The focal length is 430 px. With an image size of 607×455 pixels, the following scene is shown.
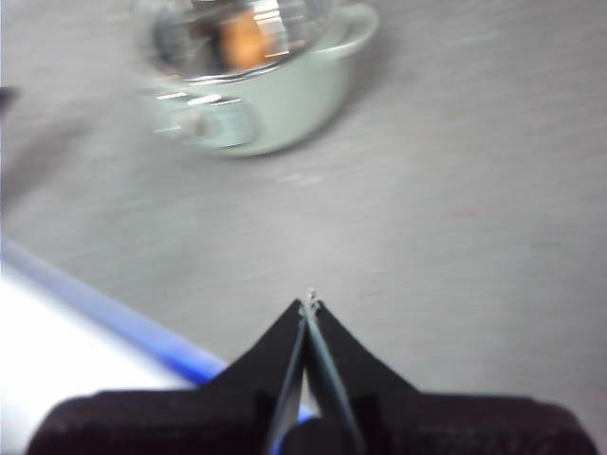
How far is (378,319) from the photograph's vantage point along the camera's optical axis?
424 mm

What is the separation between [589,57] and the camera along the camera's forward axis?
21.33 inches

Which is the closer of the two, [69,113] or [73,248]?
[73,248]

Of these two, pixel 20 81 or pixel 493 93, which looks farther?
pixel 20 81

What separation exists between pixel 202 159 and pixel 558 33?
49.6 cm

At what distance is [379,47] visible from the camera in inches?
23.47

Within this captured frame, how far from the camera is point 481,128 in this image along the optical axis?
1.686 feet

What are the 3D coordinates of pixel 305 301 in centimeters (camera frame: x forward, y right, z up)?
(44.0, -0.5, -7.8)

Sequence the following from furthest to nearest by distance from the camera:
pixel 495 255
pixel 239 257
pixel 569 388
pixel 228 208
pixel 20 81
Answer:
1. pixel 20 81
2. pixel 228 208
3. pixel 239 257
4. pixel 495 255
5. pixel 569 388

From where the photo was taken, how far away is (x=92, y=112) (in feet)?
1.975

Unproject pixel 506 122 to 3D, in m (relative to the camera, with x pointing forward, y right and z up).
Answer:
(0.513, 0.234, 0.124)

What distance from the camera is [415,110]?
53.9 centimetres

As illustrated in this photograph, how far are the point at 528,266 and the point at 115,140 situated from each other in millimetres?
523

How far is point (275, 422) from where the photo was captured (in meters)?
0.079

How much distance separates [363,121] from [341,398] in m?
0.493

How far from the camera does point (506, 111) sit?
0.520 metres

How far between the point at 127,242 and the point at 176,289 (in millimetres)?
91
